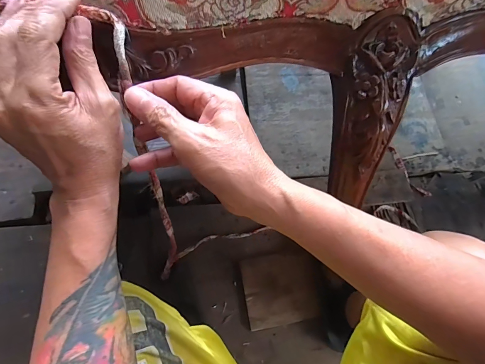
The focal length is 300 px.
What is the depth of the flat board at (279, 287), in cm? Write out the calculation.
Edges: (244, 295), (316, 282)
True size ≈ 18.2 cm
Size in the image = sqrt((316 - 244)^2 + (295 - 282)^2) = 73 px
Depth = focal length * true size / size in the image = 300 * 18.2 / 73 = 74.8 cm
